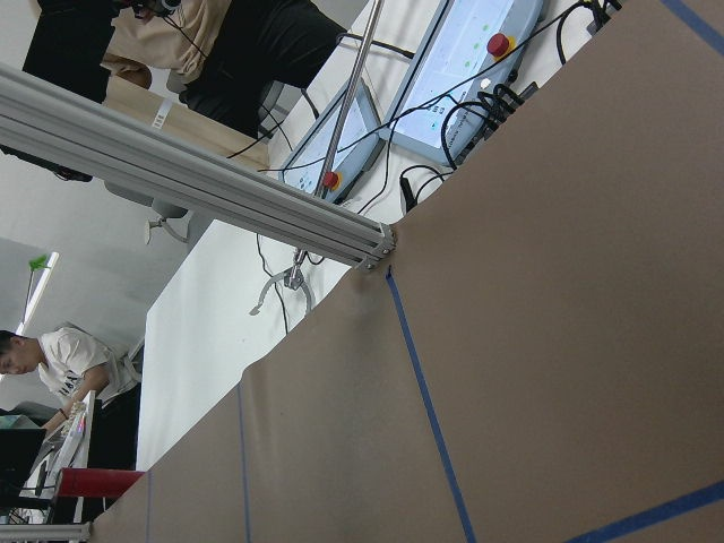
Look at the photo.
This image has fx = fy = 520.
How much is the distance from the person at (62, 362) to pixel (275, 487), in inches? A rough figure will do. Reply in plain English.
Straight-line distance, the person at (62, 362) to pixel (275, 487): 85 in.
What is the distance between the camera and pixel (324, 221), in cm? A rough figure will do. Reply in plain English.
Measured from the camera, pixel (324, 221) is 61 cm away.
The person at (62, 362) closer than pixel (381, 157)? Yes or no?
No
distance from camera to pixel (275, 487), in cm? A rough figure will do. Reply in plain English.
In this image, the depth of pixel (275, 487) is roughly 74 cm.
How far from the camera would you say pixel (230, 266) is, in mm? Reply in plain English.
Looking through the camera, pixel (230, 266) is about 1352 mm away.
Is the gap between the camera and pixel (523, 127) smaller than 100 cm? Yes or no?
Yes
